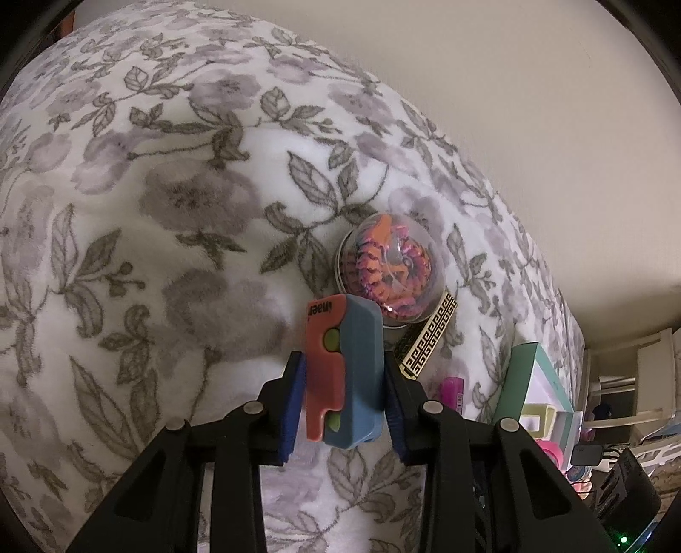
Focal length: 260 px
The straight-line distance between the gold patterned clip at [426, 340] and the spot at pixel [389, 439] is 0.069 m.
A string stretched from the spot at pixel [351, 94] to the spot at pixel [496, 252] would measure 0.235 m.
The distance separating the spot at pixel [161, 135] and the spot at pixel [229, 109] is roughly 0.058 m.
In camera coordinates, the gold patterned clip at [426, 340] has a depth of 0.156 m.
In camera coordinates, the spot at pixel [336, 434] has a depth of 0.101 m.
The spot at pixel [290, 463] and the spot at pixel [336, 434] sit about 0.045 m from each other.
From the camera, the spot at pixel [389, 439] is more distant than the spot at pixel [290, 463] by 0.029 m.
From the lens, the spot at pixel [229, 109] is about 0.154 m away.
